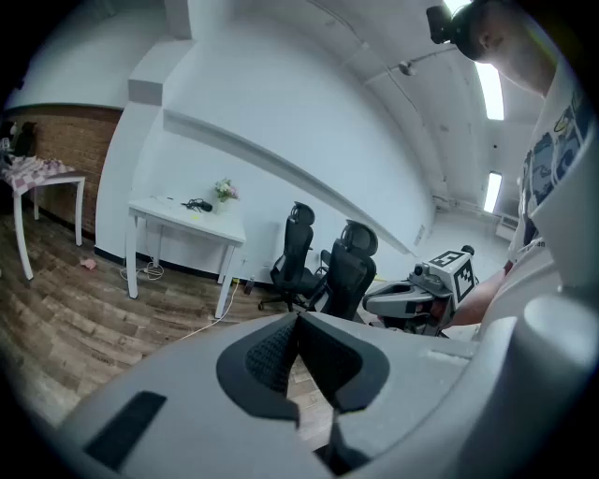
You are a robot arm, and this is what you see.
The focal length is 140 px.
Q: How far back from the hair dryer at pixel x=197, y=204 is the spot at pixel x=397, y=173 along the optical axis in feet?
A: approximately 3.0 ft
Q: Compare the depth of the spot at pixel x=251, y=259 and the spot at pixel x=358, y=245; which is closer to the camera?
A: the spot at pixel x=358, y=245
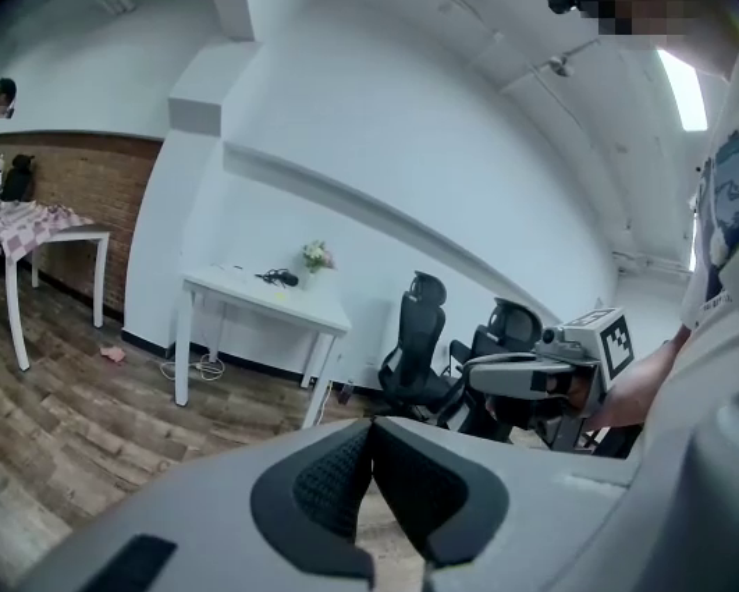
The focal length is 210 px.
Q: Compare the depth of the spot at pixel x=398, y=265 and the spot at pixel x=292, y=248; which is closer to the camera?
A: the spot at pixel x=292, y=248
